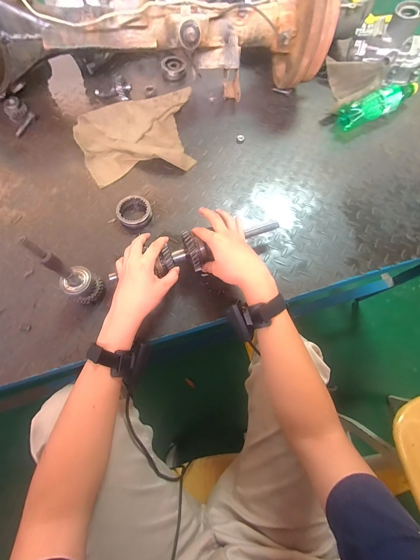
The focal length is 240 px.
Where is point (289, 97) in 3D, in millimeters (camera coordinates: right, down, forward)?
(226, -523, 691)

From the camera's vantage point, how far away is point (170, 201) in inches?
21.30

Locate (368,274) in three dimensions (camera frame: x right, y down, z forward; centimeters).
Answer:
(32.4, -1.2, 49.5)

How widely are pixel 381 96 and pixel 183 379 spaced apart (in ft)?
3.46

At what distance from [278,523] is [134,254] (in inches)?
19.84

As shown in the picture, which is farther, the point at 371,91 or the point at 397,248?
the point at 371,91

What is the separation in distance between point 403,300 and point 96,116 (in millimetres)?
1480

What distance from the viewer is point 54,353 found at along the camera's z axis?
41.6cm

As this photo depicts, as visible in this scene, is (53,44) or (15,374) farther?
(53,44)

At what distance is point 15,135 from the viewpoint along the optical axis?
0.59m

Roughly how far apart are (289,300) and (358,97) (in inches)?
23.27

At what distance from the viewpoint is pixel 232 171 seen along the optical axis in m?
0.57

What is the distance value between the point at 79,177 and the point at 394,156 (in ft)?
2.59

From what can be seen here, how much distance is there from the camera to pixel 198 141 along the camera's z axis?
0.61 m

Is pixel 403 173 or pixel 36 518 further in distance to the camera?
pixel 403 173

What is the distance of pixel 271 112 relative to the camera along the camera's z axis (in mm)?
668

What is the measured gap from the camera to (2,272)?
1.544ft

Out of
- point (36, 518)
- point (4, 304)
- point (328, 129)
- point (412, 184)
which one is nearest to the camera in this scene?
point (36, 518)

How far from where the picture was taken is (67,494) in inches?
11.16

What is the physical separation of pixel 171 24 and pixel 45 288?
23.97 inches

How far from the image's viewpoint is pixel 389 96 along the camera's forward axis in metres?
0.61

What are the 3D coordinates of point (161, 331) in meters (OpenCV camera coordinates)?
(-0.089, 0.094, 0.438)

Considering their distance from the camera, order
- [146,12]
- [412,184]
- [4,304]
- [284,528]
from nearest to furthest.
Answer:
1. [284,528]
2. [4,304]
3. [146,12]
4. [412,184]
